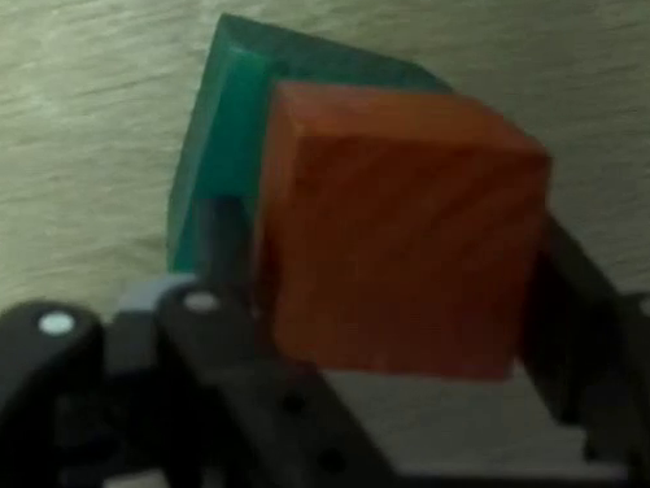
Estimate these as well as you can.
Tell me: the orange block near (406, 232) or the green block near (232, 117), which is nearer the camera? The orange block
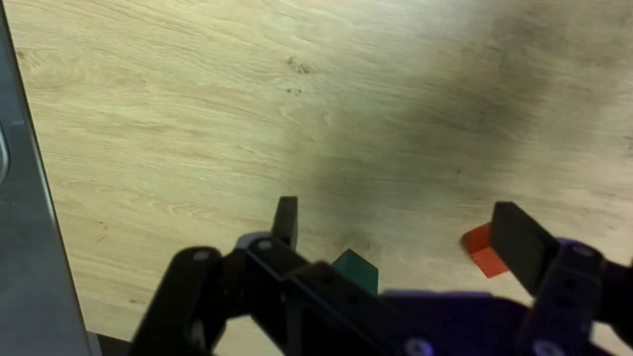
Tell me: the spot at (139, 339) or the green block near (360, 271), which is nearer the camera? The spot at (139, 339)
